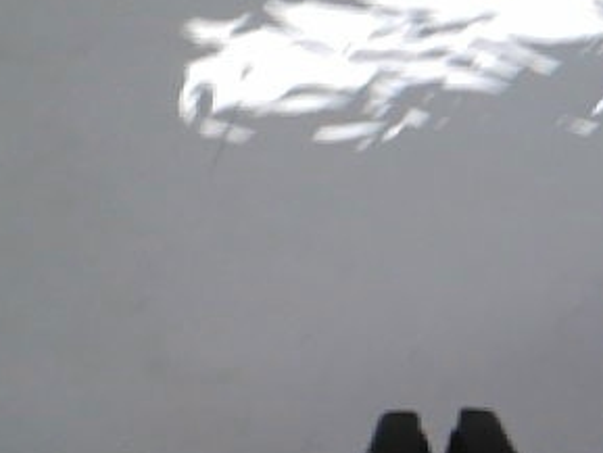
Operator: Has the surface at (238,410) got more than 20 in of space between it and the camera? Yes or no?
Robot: No
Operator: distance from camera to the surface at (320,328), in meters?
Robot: 0.199 m
